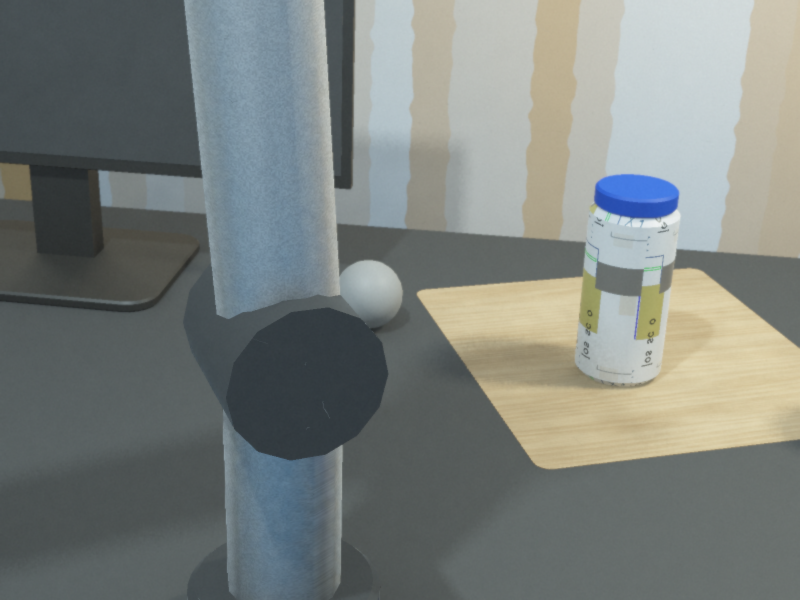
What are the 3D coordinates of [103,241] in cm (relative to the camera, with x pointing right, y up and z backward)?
(-27.7, 5.5, -116.5)

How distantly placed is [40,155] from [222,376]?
602mm

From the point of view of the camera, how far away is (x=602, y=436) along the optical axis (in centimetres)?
89.2

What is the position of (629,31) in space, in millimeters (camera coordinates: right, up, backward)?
(250, 293, -1361)

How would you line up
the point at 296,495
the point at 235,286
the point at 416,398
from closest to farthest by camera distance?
the point at 235,286 → the point at 296,495 → the point at 416,398

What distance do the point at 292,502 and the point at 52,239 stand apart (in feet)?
2.00

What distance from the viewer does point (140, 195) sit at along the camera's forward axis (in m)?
1.51

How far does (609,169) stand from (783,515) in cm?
68.3

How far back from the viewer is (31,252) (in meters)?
1.15

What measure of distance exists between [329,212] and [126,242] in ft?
2.13

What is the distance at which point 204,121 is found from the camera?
548mm

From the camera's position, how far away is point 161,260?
1145mm

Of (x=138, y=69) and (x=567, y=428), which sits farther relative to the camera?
(x=138, y=69)

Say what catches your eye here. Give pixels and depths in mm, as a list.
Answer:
- ball [371,291]: 1014 mm

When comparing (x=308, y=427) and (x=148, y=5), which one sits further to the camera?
(x=148, y=5)

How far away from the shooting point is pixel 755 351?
3.372 feet

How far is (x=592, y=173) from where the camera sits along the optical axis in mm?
1430

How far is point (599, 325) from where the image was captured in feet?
3.10
